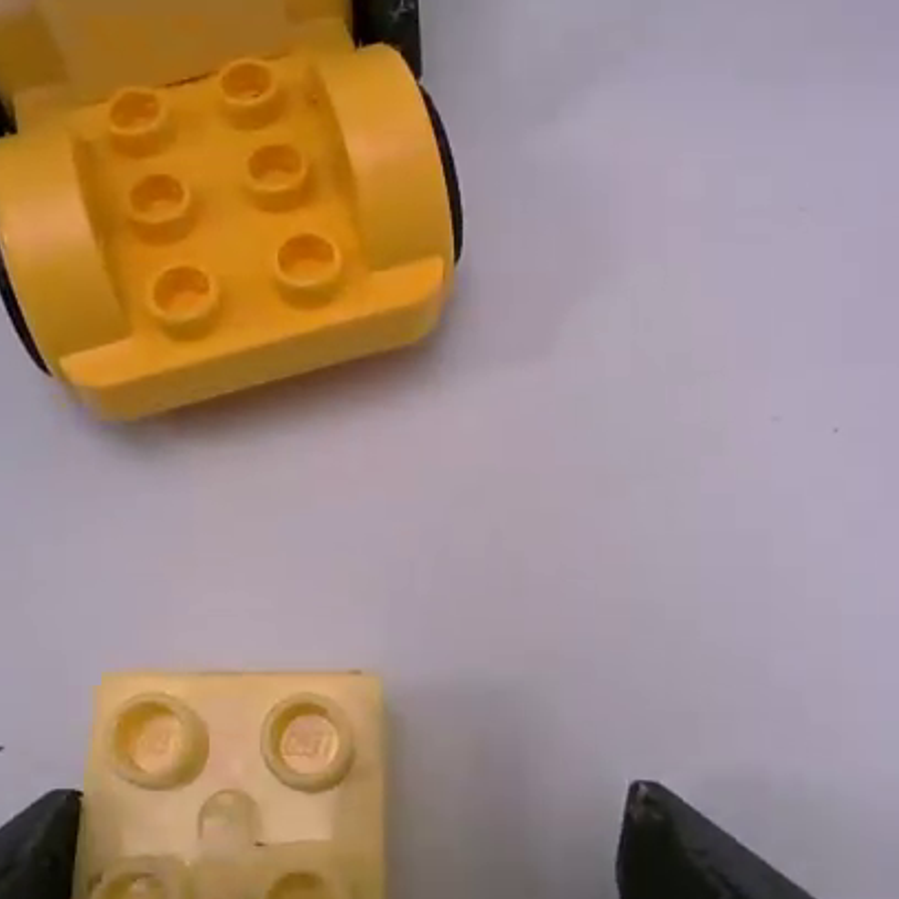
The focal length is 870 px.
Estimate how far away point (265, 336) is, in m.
0.11
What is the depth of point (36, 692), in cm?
11.5
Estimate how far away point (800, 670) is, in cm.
11.1
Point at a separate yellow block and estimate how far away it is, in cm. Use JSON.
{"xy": [228, 867], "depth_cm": 8.7}
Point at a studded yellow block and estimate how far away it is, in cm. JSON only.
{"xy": [239, 228], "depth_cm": 11.4}
